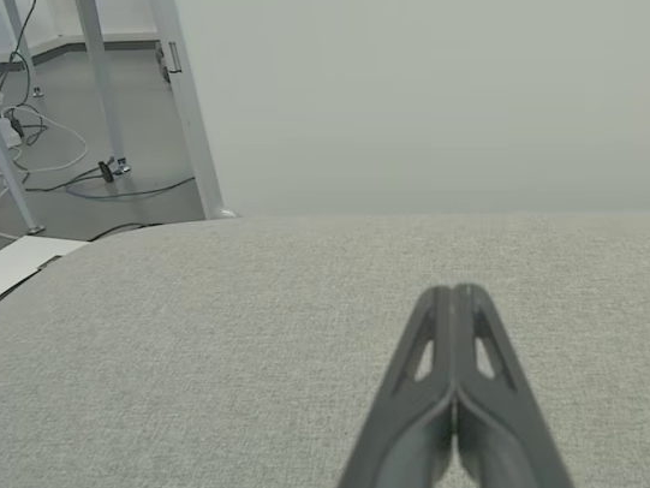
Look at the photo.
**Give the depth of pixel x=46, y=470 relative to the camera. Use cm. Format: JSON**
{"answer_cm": 30}

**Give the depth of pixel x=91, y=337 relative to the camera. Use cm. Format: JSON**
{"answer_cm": 40}

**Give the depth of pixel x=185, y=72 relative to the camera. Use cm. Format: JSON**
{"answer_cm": 74}

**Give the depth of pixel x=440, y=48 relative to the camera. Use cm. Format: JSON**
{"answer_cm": 64}

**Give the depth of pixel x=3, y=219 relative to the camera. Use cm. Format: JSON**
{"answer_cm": 154}

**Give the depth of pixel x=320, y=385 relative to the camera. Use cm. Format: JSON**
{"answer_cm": 31}

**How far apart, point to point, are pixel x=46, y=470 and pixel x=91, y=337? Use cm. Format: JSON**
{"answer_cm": 11}

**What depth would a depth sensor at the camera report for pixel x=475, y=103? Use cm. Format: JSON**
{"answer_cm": 66}

